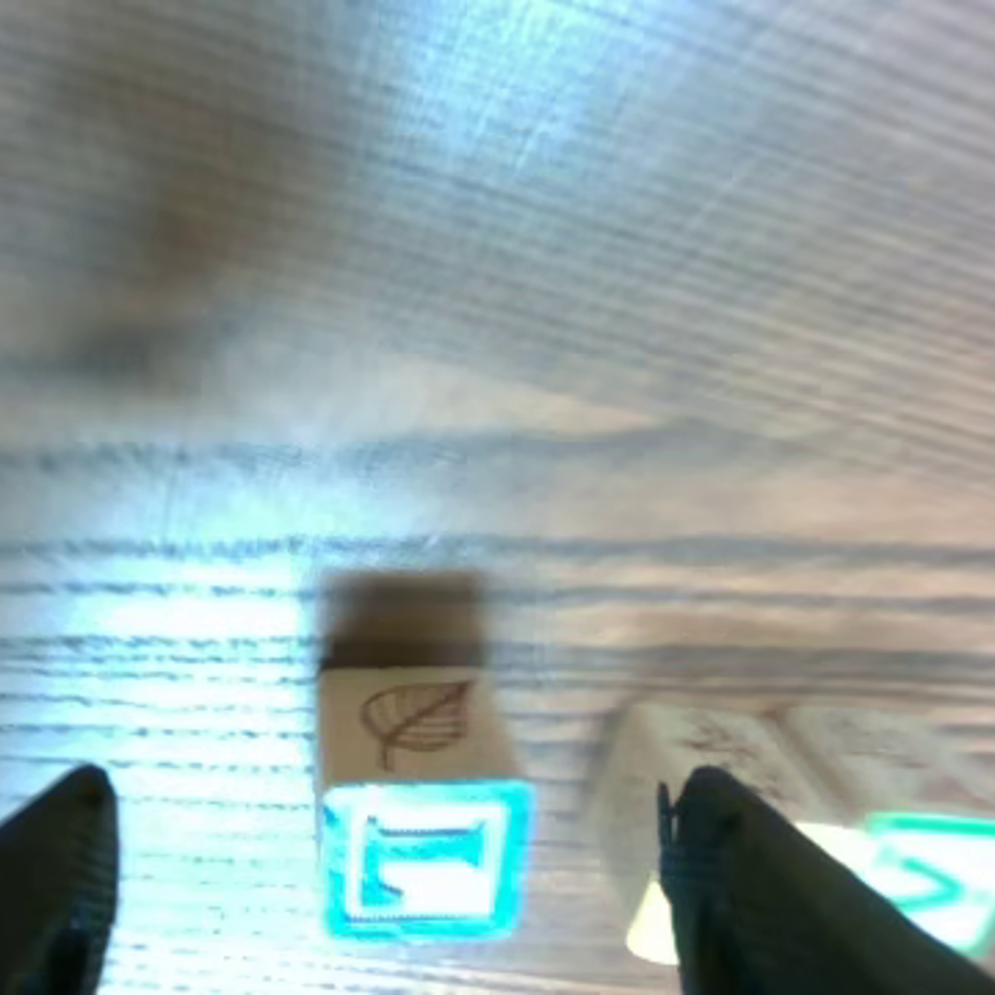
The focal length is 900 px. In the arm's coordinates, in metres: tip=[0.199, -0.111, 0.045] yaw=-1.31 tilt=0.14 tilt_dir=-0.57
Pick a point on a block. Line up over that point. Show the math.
Block: pixel (424, 791)
Spot straight below the gripper: (342, 585)
Gap right in the picture ≈ 0.009 m
Gap up in the picture ≈ -0.019 m
Picture right, in the arm's axes = (cos(yaw), sin(yaw)) = (cos(-1.31), sin(-1.31)) = (0.258, -0.966)
Picture up, in the arm's axes = (-sin(yaw), cos(yaw)) = (0.966, 0.258)
Move = gap right · picture right + gap up · picture up = 0.009 · (0.258, -0.966) + (-0.019) · (0.966, 0.258) = (-0.016, -0.014) m
Target = tip + move = (0.199, -0.111) + (-0.016, -0.014) = (0.183, -0.125) m
Distance to move = √((-0.016)² + (-0.014)²) = 0.021 m
Lined up before the move (within 0.02 m)? 0.021 ≥ 0.02, so no
